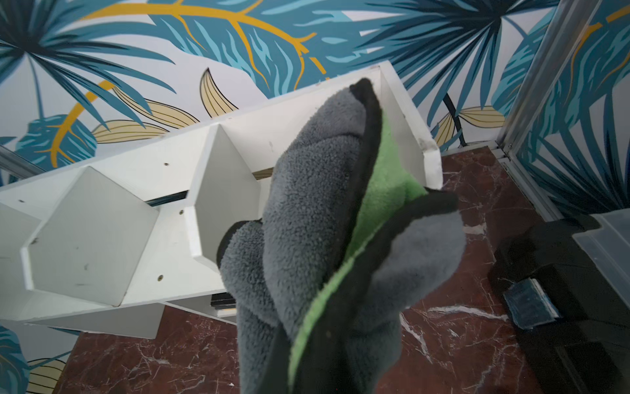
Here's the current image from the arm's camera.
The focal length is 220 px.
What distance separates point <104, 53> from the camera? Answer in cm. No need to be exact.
40 cm
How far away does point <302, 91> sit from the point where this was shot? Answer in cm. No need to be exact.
23 cm
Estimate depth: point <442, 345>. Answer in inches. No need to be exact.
15 in
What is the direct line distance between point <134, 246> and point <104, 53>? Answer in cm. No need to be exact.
34 cm
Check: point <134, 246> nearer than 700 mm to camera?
Yep
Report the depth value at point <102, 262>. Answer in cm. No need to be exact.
28 cm
